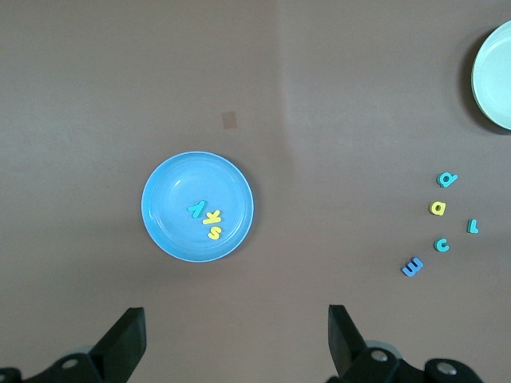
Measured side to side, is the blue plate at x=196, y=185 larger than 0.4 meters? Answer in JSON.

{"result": false}

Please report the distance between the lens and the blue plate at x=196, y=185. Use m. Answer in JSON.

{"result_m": 0.560}

